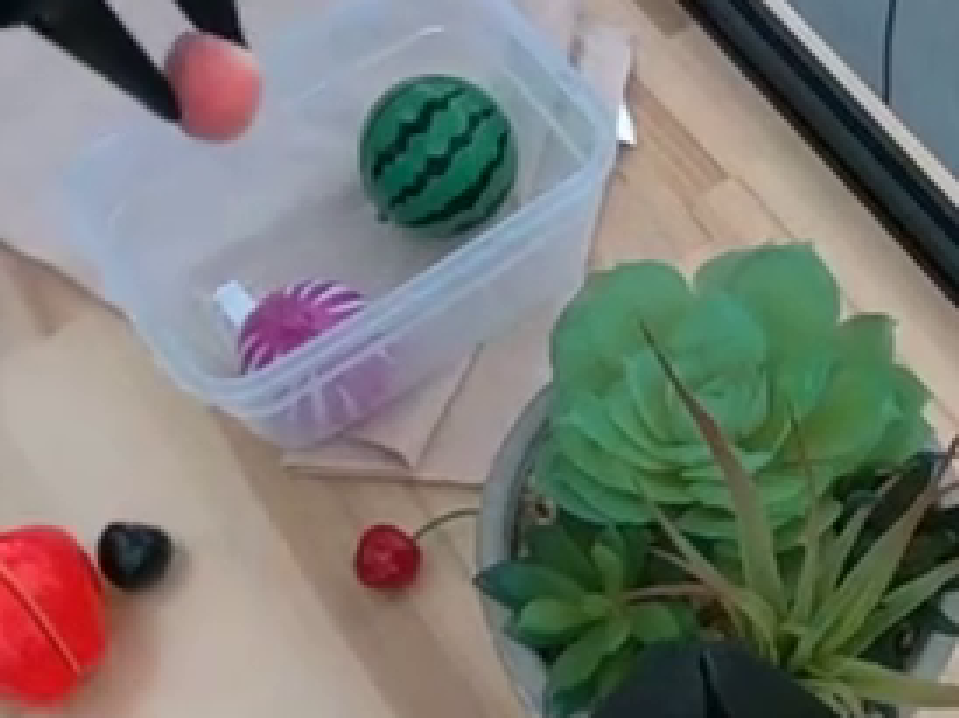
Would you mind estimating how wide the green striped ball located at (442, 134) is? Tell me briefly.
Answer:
Best guess: 57 mm.
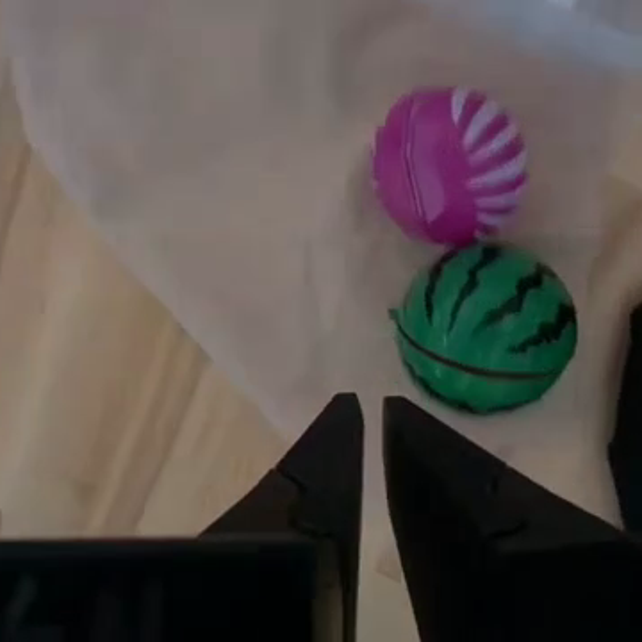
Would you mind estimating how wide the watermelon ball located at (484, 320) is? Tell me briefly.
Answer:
Best guess: 59 mm.
